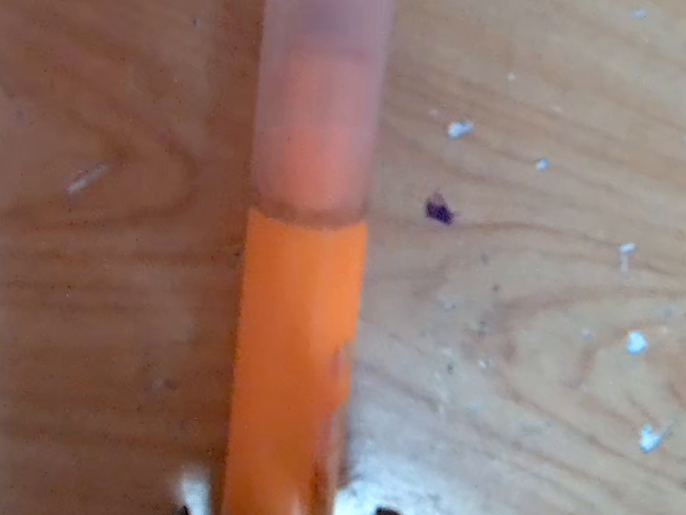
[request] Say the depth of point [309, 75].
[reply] 7.7 cm.
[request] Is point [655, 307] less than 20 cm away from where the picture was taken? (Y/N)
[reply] Y.
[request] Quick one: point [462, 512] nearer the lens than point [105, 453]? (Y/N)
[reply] N.
